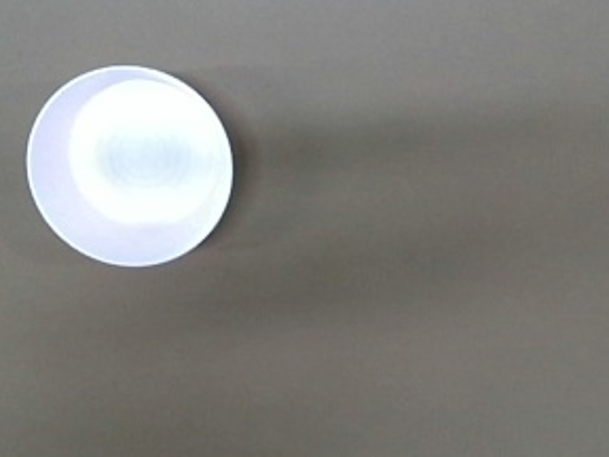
width across the white bowl seen at [130, 151] (centimeters): 12.0
depth to the white bowl seen at [130, 151] (centimeters): 51.1
